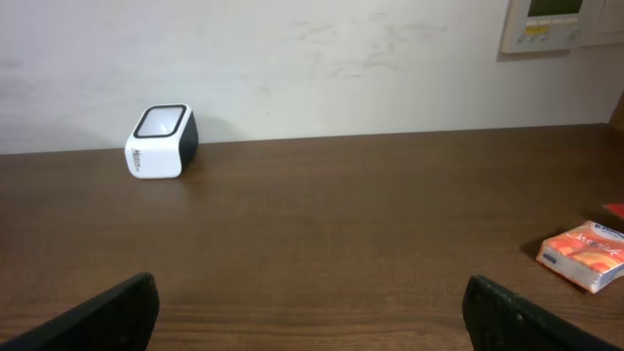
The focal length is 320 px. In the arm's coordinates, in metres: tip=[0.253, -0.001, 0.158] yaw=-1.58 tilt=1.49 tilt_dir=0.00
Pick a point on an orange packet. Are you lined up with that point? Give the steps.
Orange packet: at (581, 253)
Going straight down, the gripper lands: below the picture
Offset right in the picture ≈ 0.245 m
Offset up in the picture ≈ 0.154 m
Picture right, in the arm's axes = (cos(yaw), sin(yaw)) = (cos(-1.58), sin(-1.58)) = (-0.009, -1.000)
Picture up, in the arm's axes = (-sin(yaw), cos(yaw)) = (1.000, -0.009)
Move = offset right * picture right + offset up * picture up = 0.245 * (-0.009, -1.000) + 0.154 * (1.000, -0.009) = (0.152, -0.246) m
Goal = tip + move = (0.253, -0.001) + (0.152, -0.246) = (0.405, -0.247) m
Distance to move = sqrt(0.152^2 + (-0.246)^2) = 0.289 m
Lined up (within 0.02 m)? 0.289 >= 0.02, so no
